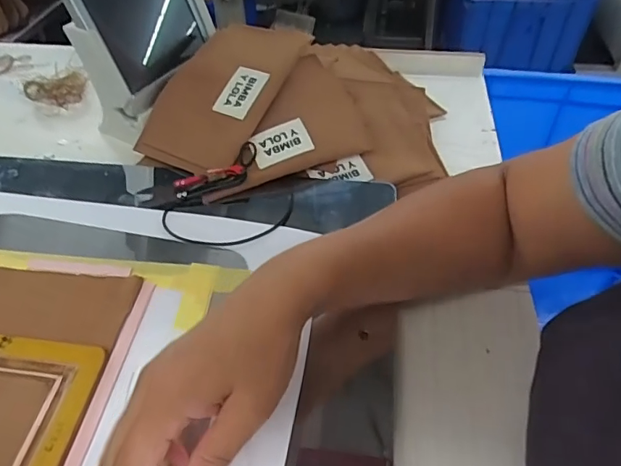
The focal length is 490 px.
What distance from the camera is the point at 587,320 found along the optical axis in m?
0.252

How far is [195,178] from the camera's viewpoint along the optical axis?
0.462m

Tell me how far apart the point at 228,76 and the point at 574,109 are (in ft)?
1.752

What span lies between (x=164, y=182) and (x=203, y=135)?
66 millimetres

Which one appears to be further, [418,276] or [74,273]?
[74,273]

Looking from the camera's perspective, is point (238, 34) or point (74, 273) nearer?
point (74, 273)

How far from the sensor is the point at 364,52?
0.626m

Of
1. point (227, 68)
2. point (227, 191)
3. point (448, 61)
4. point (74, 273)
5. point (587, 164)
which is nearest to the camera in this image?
point (587, 164)

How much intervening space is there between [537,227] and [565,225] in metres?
0.019

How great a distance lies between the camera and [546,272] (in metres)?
0.385

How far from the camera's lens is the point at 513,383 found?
1.157 feet

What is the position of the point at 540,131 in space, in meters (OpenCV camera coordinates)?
(0.358, -0.159, 0.771)

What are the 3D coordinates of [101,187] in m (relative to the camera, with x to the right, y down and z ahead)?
(-0.206, -0.045, 0.471)

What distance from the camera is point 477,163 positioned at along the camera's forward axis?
1.784ft

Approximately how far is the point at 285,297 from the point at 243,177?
0.662 feet

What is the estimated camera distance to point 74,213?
44.9 cm

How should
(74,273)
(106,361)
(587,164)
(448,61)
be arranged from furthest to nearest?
(448,61)
(74,273)
(106,361)
(587,164)

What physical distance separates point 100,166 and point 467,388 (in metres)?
0.403

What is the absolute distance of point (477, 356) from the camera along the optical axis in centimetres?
37.0

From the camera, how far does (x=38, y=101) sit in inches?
24.06

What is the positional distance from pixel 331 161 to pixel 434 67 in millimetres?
261

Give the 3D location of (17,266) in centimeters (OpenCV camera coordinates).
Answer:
(-25.1, 2.8, 40.7)

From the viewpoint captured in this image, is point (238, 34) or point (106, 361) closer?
point (106, 361)
